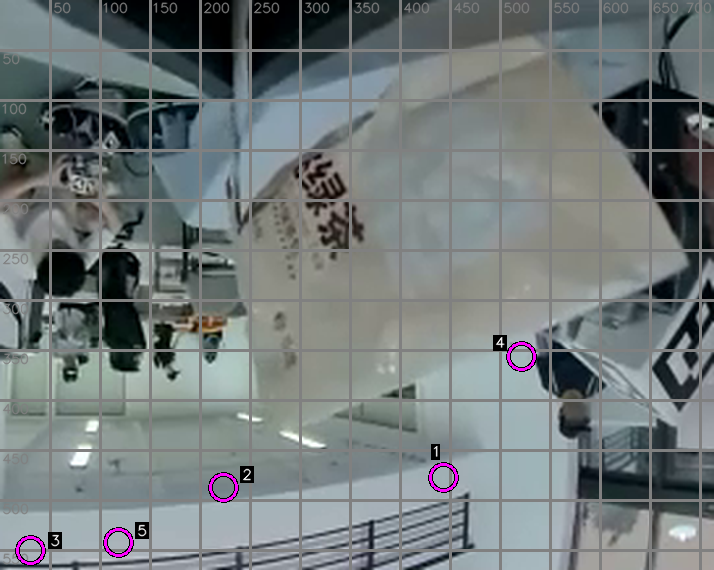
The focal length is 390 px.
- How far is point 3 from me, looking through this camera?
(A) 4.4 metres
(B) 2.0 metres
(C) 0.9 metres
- B
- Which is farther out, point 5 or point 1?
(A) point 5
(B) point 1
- B
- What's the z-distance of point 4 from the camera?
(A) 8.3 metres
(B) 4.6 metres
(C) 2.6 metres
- B
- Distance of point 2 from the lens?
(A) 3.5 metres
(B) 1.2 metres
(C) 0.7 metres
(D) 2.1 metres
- A
